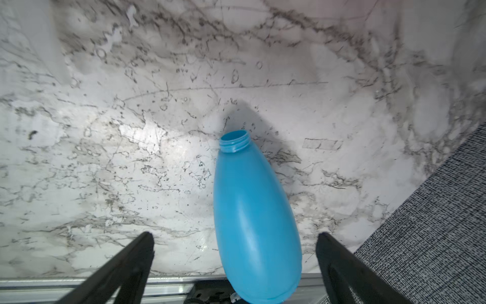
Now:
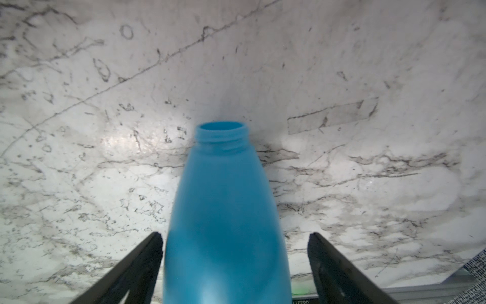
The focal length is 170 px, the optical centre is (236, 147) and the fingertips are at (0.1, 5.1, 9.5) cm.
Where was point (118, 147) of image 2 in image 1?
[212, 123]
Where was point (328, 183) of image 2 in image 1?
[307, 183]
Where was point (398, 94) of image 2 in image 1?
[350, 142]
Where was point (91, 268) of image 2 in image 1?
[110, 222]
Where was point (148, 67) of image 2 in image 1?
[258, 86]
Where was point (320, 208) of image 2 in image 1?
[297, 200]
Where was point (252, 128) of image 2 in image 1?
[287, 138]
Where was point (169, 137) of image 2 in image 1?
[244, 128]
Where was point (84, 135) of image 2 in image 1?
[196, 108]
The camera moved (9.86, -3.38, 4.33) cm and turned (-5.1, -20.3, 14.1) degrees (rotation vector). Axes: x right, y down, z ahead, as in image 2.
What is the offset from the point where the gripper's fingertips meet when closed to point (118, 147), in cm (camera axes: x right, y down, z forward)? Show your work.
In image 1: (212, 123)
Lens distortion: small
Without the rotation = (212, 123) rotated by (5.1, 20.3, -14.1) degrees = (265, 106)
Disparity in x = 265 - 118 = 147 px
Pixels from centre = 265 - 236 = 29 px
Depth = (focal length * move right - pixels from centre * move ahead) / disparity = (170 * 9.86 - 29 * 4.33) / 147 = (1676.2 - 125.57) / 147 = 1550.63 / 147 = 10.5 cm
Right of the camera = (x - centre x) * depth / focal length = (118 - 236) * 10.5 / 170 = -7.3 cm
Down from the camera = (y - centre y) * depth / focal length = (147 - 147) * 10.5 / 170 = 0.0 cm
From the fingertips = (right, down, depth) - fingertips = (-7.3, 0.0, 10.5) - (0.1, 5.1, 9.5) = (-7.4, -5.1, 1.0) cm
Between the fingers? no
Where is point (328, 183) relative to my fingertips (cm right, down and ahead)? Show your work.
In image 1: (307, 183)
Lens distortion: small
Without the rotation = (307, 183) rotated by (5.1, 20.3, -14.1) degrees = (399, 143)
Disparity in x = 399 - 328 = 71 px
Pixels from centre = 399 - 236 = 163 px
Depth = (focal length * move right - pixels from centre * move ahead) / disparity = (170 * 9.86 - 163 * 4.33) / 71 = (1676.2 - 705.79) / 71 = 970.41 / 71 = 13.7 cm
Right of the camera ~ 7.4 cm
Down from the camera ~ 2.7 cm
From the fingertips = (right, down, depth) - fingertips = (7.4, 2.7, 13.7) - (0.1, 5.1, 9.5) = (7.3, -2.4, 4.2) cm
Between the fingers? no
